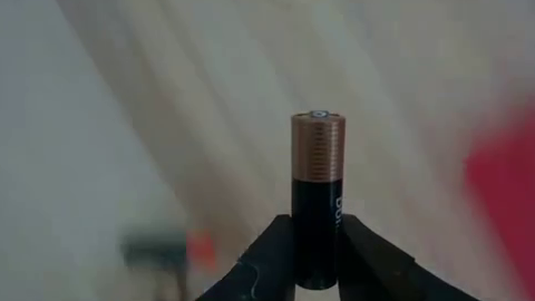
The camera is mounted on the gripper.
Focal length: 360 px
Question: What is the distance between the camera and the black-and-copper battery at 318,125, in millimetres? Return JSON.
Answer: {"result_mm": 86}

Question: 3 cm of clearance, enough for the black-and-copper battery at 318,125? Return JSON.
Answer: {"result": true}

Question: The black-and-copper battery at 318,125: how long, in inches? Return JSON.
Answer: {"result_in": 1.8}

